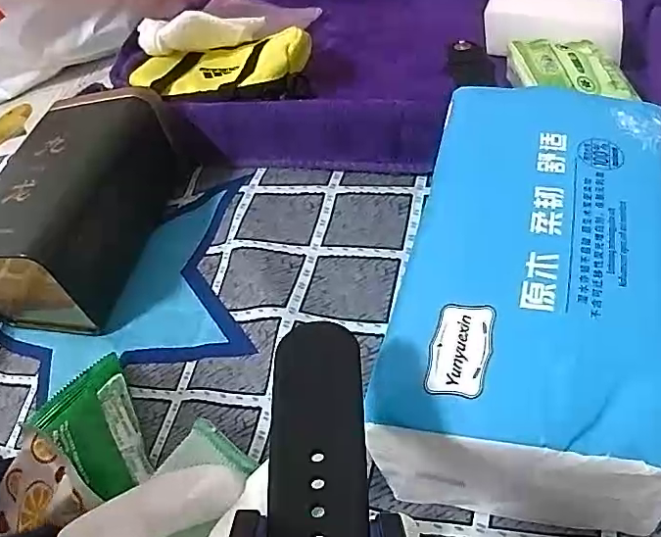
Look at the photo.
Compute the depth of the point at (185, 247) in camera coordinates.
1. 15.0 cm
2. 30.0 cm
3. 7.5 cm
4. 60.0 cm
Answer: 2
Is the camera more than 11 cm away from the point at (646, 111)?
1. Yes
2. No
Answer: 1
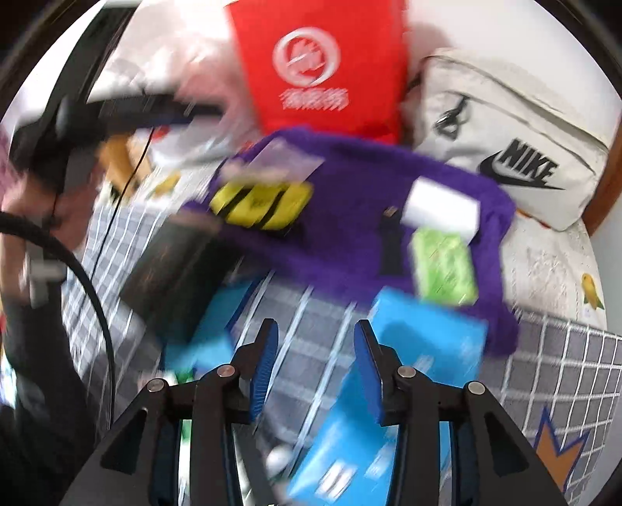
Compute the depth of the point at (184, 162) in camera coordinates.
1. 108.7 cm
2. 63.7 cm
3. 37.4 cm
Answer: 3
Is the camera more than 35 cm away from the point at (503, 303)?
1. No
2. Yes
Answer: 1
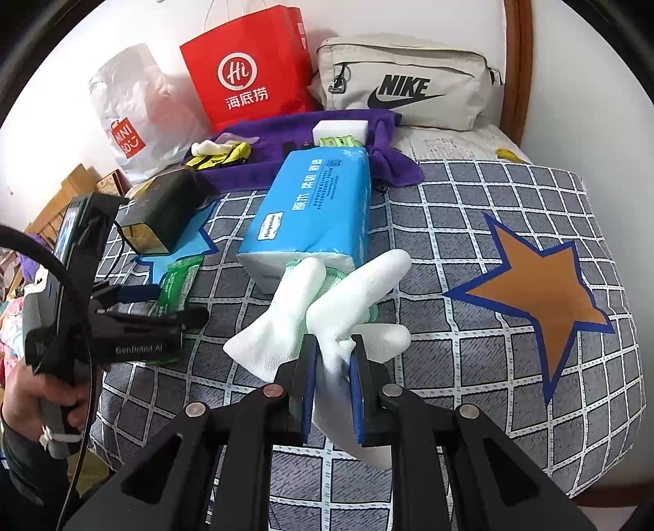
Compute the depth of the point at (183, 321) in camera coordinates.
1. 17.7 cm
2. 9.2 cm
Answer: 1
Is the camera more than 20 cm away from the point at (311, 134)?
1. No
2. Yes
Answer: 2
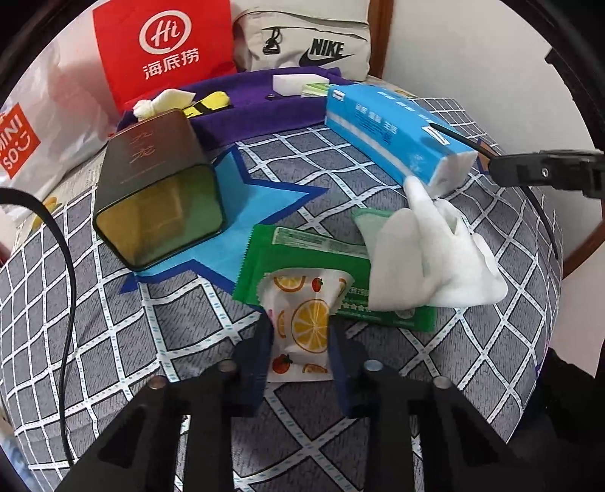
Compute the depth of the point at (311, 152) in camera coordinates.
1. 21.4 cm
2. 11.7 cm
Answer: 1
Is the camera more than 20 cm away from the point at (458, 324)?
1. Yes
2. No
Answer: 2
